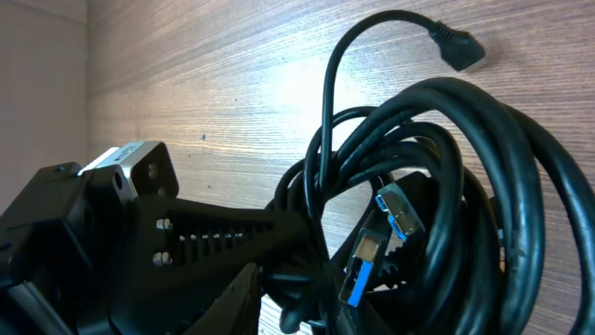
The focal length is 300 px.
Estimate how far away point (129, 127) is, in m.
0.564
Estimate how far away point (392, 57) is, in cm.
25.1
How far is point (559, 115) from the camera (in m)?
0.186
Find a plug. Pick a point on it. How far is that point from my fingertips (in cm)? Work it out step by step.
Where the fingertips would meet: pixel (293, 277), depth ≈ 9.5 cm
Plug: pixel (461, 49), depth ≈ 20.6 cm
Forward = object depth − fingertip depth = 20.6 − 9.5 = 11.1 cm
Right of the fingertips ≈ 11.6 cm
Down from the fingertips ≈ -11.6 cm
Total distance = √(forward² + right² + down²) = √(11.1² + 11.6² + (-11.6)²) = 19.8 cm
